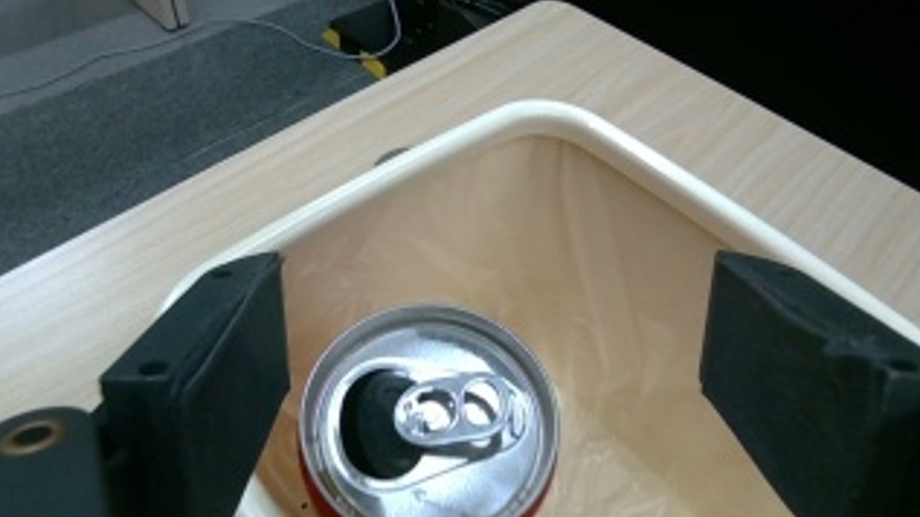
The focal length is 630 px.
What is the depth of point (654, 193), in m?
0.198
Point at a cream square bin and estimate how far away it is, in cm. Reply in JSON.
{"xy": [532, 222], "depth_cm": 23.4}
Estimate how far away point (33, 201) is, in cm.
115.6
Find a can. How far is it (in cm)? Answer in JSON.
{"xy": [430, 422], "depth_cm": 13.1}
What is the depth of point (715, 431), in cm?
23.2
